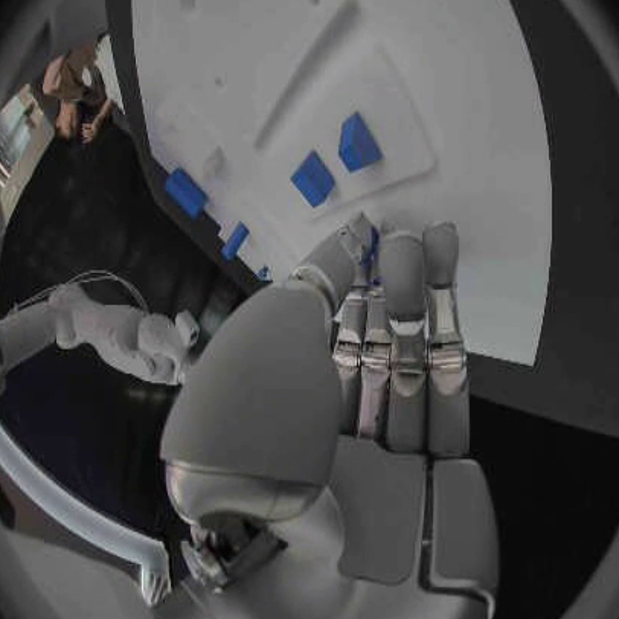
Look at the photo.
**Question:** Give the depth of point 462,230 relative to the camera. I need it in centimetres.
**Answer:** Around 9.6 cm.

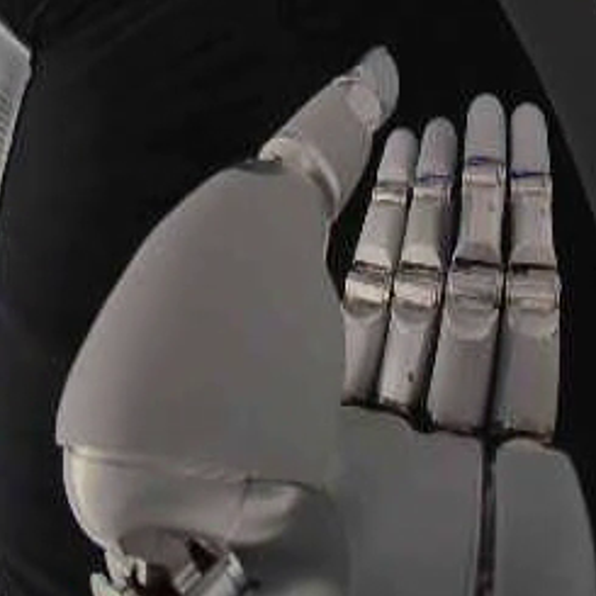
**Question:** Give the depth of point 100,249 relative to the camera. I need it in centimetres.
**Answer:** Around 86.9 cm.

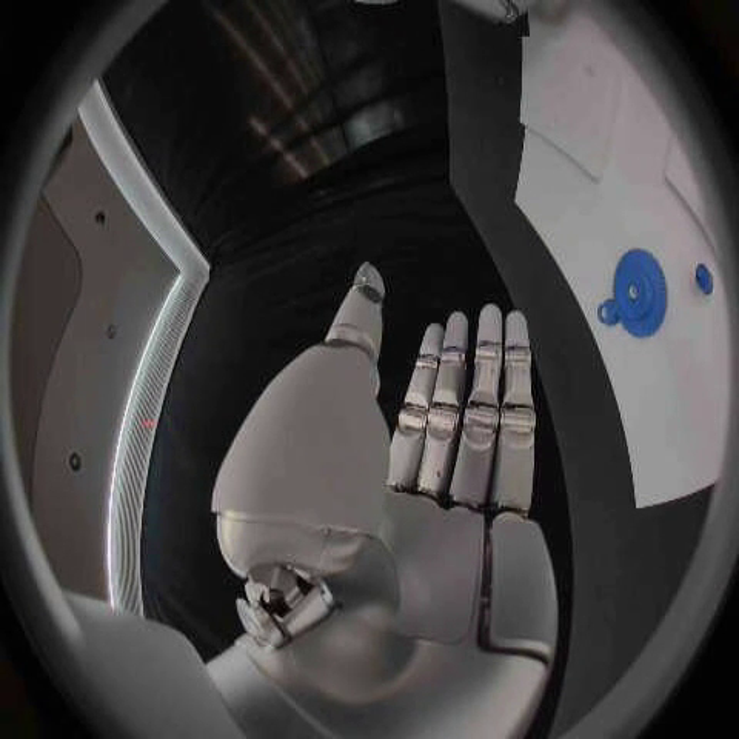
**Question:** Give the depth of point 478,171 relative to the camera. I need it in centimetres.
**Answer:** Around 39.3 cm.

